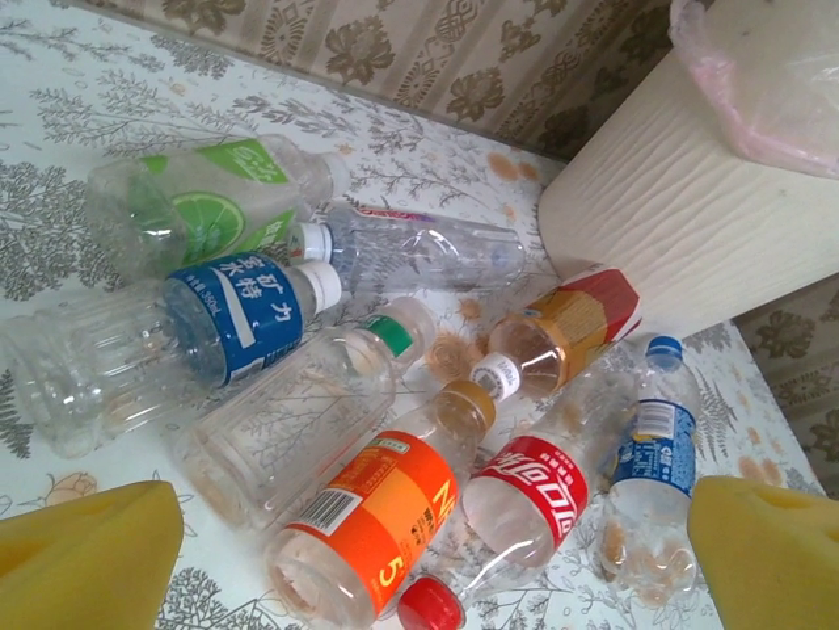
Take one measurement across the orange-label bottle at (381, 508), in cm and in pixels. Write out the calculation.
Real size ≈ 5.3 cm
Opposite edges: (344, 471), (422, 550)
Apparent size = √((422 - 344)² + (550 - 471)²) = 111 px
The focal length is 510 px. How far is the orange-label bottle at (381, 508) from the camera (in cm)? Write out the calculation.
Depth = focal length × real size / apparent size = 510 × 5.3 / 111 = 24.4 cm
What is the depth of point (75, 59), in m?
0.340
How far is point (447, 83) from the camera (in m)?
0.536
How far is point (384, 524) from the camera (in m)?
0.229
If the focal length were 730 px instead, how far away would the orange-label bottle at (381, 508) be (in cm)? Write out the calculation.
Depth = focal length × real size / apparent size = 730 × 5.3 / 111 = 34.9 cm
